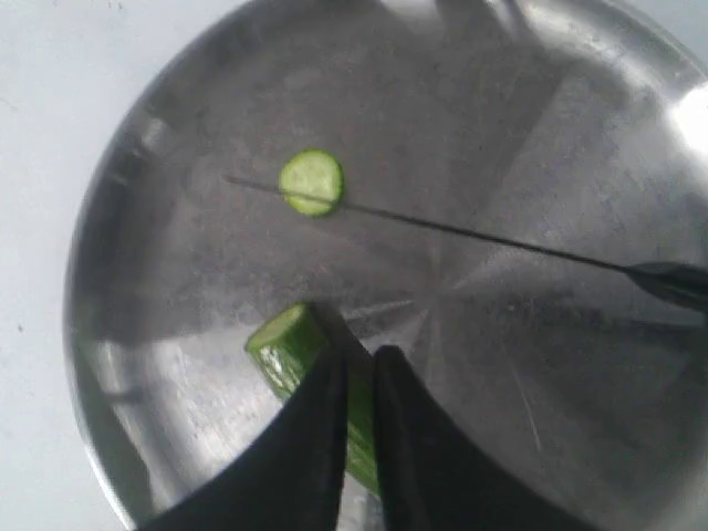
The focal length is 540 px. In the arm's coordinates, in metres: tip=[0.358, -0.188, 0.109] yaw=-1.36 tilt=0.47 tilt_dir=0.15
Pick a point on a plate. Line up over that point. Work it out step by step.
Plate: at (553, 145)
Spot straight below the gripper: (349, 352)
Gap right in the image ~ 0.077 m
Gap up in the image ~ 0.078 m
Image right, in the arm's axes = (cos(yaw), sin(yaw)) = (cos(-1.36), sin(-1.36)) = (0.209, -0.978)
Image up, in the arm's axes = (-sin(yaw), cos(yaw)) = (0.978, 0.209)
Move = gap right * image right + gap up * image up = 0.077 * (0.209, -0.978) + 0.078 * (0.978, 0.209) = (0.092, -0.059) m
Target = tip + move = (0.358, -0.188) + (0.092, -0.059) = (0.450, -0.247) m
Distance to move = sqrt(0.092**2 + (-0.059)**2) = 0.109 m
Lined up before moving (within 0.02 m)? 0.109 >= 0.02, so no
